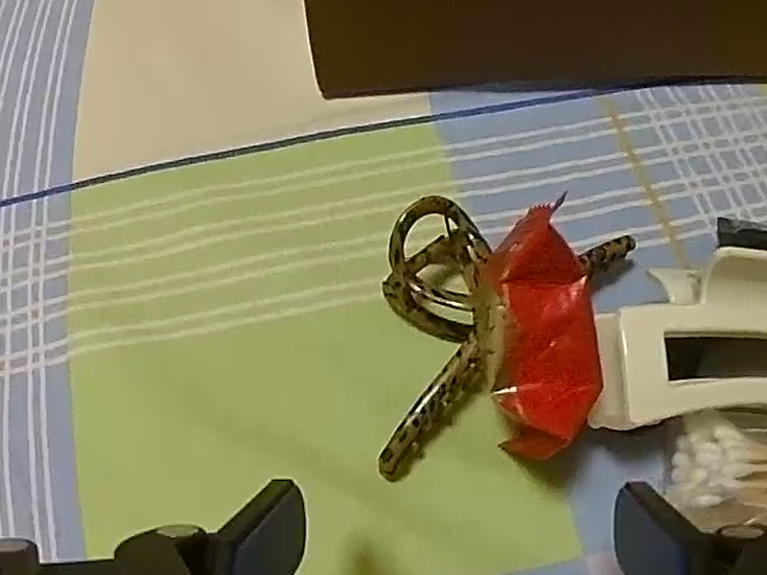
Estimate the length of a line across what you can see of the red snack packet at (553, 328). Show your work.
Real size: about 2.7 cm
Endpoints: (490, 337), (593, 323)
Size in pixels = sqrt((593 - 490)^2 + (337 - 323)^2) = 104 px
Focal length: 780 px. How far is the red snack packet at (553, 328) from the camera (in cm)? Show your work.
Depth = focal length * real size / size in pixels = 780 * 2.7 / 104 = 20.2 cm
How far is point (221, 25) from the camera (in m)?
0.32
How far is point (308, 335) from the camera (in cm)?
25.1
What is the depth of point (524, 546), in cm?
21.9
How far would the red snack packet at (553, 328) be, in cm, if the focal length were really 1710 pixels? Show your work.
Depth = focal length * real size / size in pixels = 1710 * 2.7 / 104 = 44.4 cm
